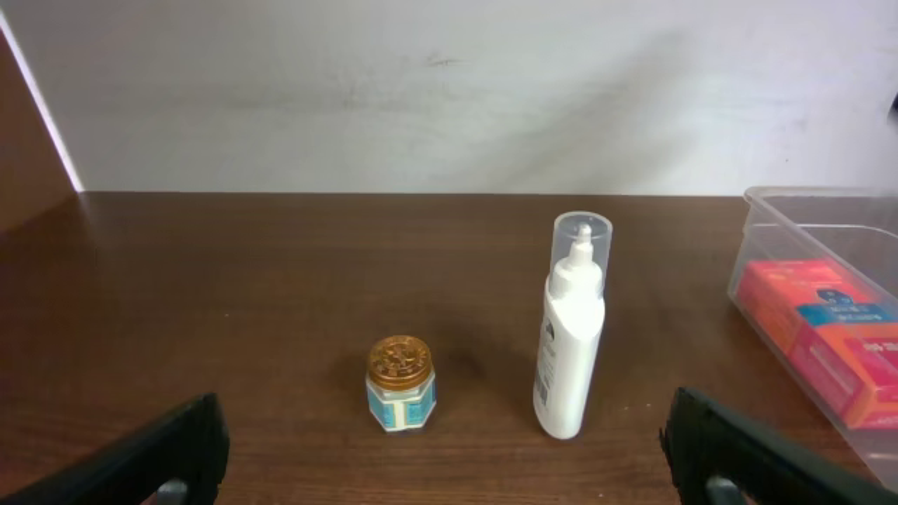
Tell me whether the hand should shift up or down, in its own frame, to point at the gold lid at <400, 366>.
down
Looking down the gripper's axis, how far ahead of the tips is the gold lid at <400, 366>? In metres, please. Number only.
0.145
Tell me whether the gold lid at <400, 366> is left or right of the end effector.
left
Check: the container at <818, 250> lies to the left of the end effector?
No.
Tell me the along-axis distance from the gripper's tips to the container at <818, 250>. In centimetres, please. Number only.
20.1
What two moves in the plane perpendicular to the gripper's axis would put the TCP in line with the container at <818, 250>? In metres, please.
0.246 to the right, 0.058 down
